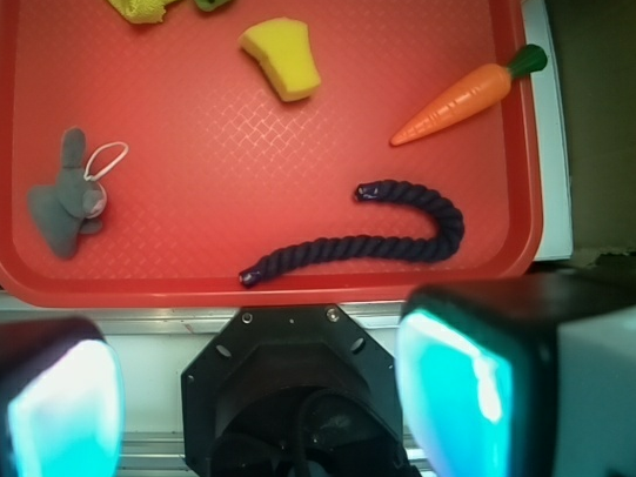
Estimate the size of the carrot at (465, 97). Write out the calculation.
Actual span ≈ 13.9 cm
Opposite edges: (390, 143), (544, 51)
Span in pixels = √((544 − 390)² + (143 − 51)²) = 179 px
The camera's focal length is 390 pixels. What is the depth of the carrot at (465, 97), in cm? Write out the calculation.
Depth = focal length × actual span ÷ span in pixels = 390 × 13.9 ÷ 179 = 30.3 cm
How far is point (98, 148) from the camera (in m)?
0.299
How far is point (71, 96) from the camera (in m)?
0.301
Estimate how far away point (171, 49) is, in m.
0.304
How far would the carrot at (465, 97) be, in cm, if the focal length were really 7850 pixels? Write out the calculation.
Depth = focal length × actual span ÷ span in pixels = 7850 × 13.9 ÷ 179 = 609.6 cm
